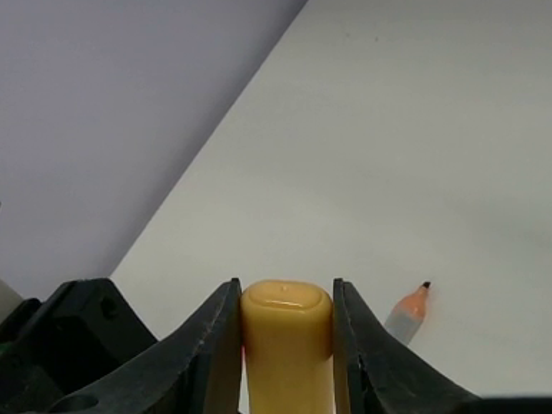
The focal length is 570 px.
(1) If I drew a straight line from point (416,204) to point (47,245), how long would it be?
a. 74.2 centimetres b. 46.1 centimetres
Solution: b. 46.1 centimetres
(2) How far away from the viewer does point (47,245) sit?
a. 145.6 centimetres b. 70.1 centimetres c. 101.1 centimetres d. 209.9 centimetres
Solution: b. 70.1 centimetres
(3) How far into the scene is point (549,363), counting from the camera?
a. 15.4 centimetres b. 22.7 centimetres c. 33.5 centimetres
Solution: c. 33.5 centimetres
(4) Give me the range from the camera to point (285,32).
a. 49.2 centimetres b. 77.5 centimetres
Solution: b. 77.5 centimetres
(5) Determine whether point (29,122) is positioned at a distance of less than 30 centimetres from the camera.
a. Yes b. No
Solution: b. No
